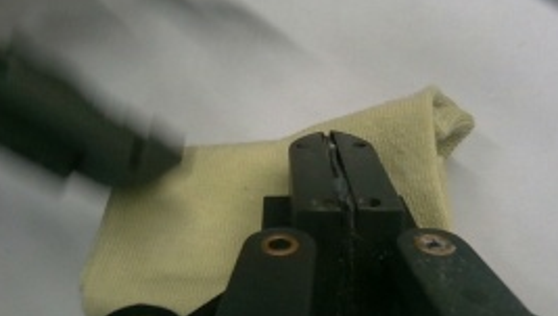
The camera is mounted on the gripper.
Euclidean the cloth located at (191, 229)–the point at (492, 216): 82 millimetres
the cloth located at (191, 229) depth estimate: 92 millimetres
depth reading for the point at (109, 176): 99 millimetres
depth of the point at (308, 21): 165 millimetres
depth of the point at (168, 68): 159 millimetres
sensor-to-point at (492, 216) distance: 123 millimetres
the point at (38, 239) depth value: 131 millimetres
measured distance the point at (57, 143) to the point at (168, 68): 71 millimetres
